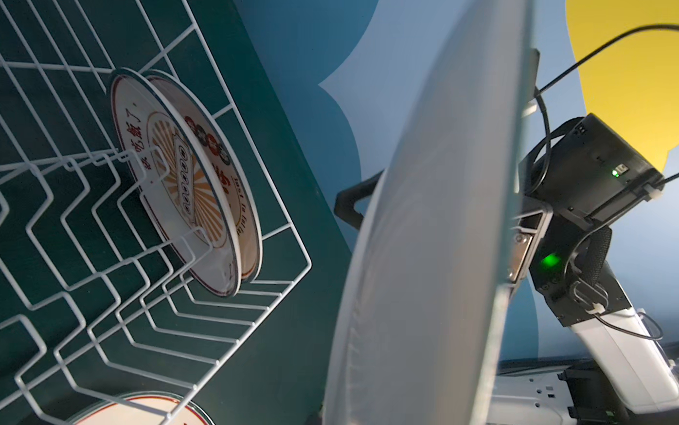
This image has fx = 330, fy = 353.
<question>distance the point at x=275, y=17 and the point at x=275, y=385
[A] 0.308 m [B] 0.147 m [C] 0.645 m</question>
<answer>[C]</answer>
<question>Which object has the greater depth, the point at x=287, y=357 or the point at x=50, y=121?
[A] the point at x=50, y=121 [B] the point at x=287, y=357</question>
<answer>[B]</answer>
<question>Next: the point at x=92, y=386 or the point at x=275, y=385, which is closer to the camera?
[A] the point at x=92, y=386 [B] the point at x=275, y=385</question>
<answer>[A]</answer>
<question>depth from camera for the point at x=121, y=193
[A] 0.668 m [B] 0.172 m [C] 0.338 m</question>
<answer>[C]</answer>
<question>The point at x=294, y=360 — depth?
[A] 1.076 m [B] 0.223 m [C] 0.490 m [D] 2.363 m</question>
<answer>[C]</answer>
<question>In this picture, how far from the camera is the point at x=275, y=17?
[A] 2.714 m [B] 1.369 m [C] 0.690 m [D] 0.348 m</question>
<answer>[C]</answer>
